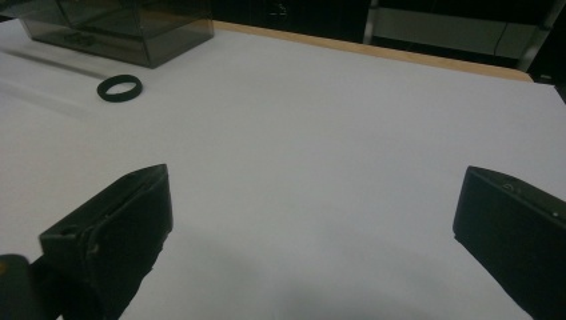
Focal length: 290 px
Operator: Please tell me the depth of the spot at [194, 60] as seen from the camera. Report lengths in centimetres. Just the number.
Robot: 37.6
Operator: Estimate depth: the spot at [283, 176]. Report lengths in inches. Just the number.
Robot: 8.6
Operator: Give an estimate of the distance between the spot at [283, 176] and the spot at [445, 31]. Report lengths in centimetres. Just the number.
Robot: 166.5
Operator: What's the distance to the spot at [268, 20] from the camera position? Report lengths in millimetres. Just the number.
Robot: 1720
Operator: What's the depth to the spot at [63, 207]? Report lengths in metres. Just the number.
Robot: 0.193
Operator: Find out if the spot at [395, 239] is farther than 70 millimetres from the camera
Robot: yes
